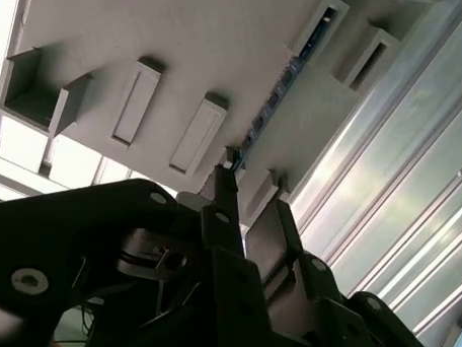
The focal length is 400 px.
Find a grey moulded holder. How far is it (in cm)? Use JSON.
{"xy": [48, 112], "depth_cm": 25.6}
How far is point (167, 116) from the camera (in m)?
0.272
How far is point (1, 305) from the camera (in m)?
0.064
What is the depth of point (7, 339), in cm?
6.7
